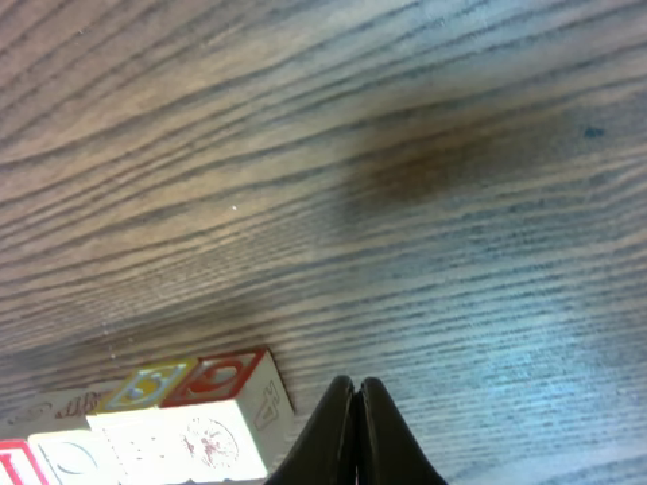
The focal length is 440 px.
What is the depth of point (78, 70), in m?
0.139
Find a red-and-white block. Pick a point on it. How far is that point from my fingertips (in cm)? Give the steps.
Where the fingertips would meet: pixel (353, 401), depth ≈ 9.5 cm
Red-and-white block: pixel (192, 422), depth ≈ 13.8 cm
Ahead = object depth − fingertip depth = 13.8 − 9.5 = 4.3 cm
Right of the fingertips ≈ -5.1 cm
Down from the fingertips ≈ 2.3 cm
Distance = √(ahead² + right² + down²) = √(4.3² + (-5.1)² + 2.3²) = 7.1 cm
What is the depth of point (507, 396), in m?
0.146
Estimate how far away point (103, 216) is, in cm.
15.5
